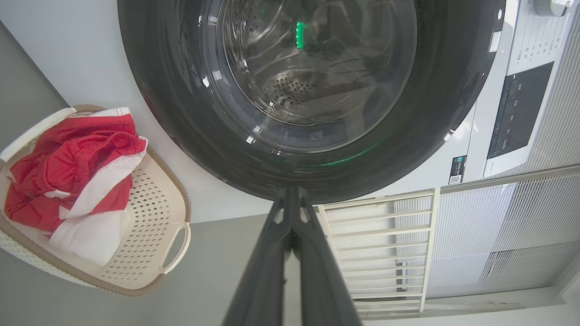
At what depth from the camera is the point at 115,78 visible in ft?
1.146

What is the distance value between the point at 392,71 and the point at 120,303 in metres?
0.651

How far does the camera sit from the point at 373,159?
35.6cm

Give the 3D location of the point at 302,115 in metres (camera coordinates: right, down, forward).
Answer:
(0.023, -0.082, 0.384)

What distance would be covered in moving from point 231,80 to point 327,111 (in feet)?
0.544

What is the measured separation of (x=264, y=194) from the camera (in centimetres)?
40.7

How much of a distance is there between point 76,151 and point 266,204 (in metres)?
0.329

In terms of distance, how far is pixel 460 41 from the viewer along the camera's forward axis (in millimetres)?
248

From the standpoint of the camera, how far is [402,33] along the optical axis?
0.278 m

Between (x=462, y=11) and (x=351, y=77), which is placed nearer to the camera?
(x=462, y=11)

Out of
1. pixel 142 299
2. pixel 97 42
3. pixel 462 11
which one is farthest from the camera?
pixel 142 299

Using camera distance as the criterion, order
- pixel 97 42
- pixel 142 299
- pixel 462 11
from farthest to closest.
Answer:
pixel 142 299
pixel 97 42
pixel 462 11

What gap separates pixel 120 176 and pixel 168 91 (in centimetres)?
15.1

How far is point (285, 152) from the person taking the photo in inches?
15.16

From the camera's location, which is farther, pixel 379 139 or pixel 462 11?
pixel 379 139

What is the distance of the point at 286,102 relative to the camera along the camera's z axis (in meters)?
0.377

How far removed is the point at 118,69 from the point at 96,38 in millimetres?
50

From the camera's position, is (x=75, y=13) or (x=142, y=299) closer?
(x=75, y=13)

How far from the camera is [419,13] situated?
25.5 centimetres

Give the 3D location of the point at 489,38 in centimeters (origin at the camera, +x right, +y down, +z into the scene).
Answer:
(22.9, -14.2, 23.7)

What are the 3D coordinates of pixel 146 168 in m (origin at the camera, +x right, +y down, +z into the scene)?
(-0.285, 0.012, 0.438)

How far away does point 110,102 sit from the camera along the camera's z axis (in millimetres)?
376

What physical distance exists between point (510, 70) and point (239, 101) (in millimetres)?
412
